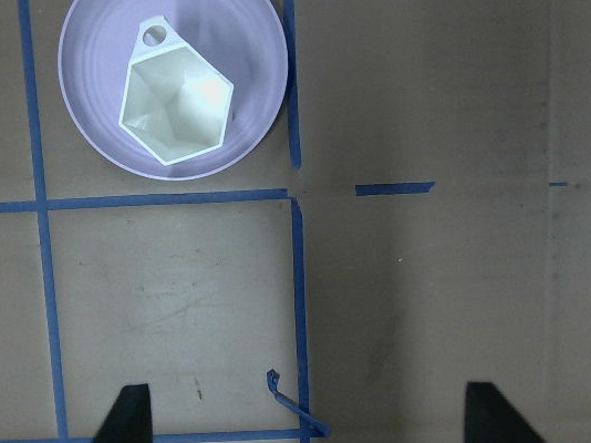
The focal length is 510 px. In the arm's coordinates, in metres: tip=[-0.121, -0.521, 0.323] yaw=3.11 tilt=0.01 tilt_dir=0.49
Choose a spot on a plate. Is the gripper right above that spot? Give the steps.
Plate: at (96, 26)
Spot straight below the gripper: (285, 227)
Gap right in the picture ~ -0.166 m
Gap up in the picture ~ 0.185 m
Picture right, in the arm's axes = (cos(yaw), sin(yaw)) = (cos(3.11), sin(3.11)) = (-1.000, 0.032)
Picture up, in the arm's axes = (-sin(yaw), cos(yaw)) = (-0.032, -1.000)
Move = gap right * picture right + gap up * picture up = -0.166 * (-1.000, 0.032) + 0.185 * (-0.032, -1.000) = (0.160, -0.190) m
New position = tip + move = (-0.121, -0.521) + (0.160, -0.190) = (0.039, -0.711) m
Distance to move = sqrt(0.160**2 + (-0.190)**2) = 0.248 m
Lined up (within 0.02 m)? 0.248 >= 0.02, so no
